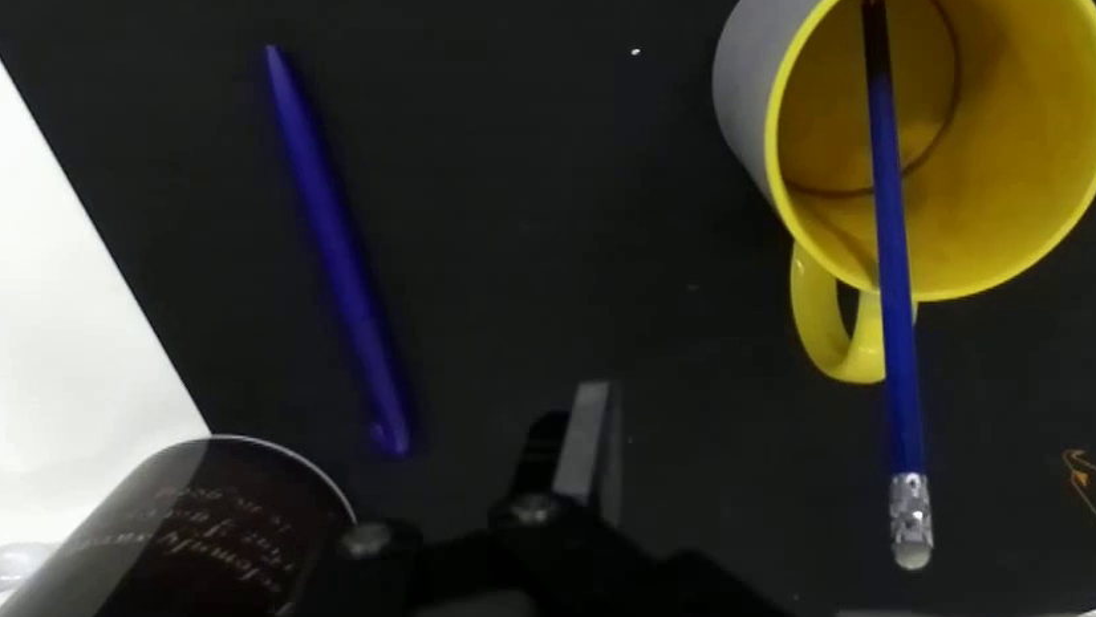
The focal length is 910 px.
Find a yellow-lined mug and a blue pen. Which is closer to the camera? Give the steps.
Yellow-lined mug: pixel (1002, 57), depth: about 24.8 cm
Blue pen: pixel (324, 210), depth: about 28.3 cm
Compare the depths: 24.8 < 28.3
Answer: yellow-lined mug
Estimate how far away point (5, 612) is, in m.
0.238
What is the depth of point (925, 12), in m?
0.276
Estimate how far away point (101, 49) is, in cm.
26.8
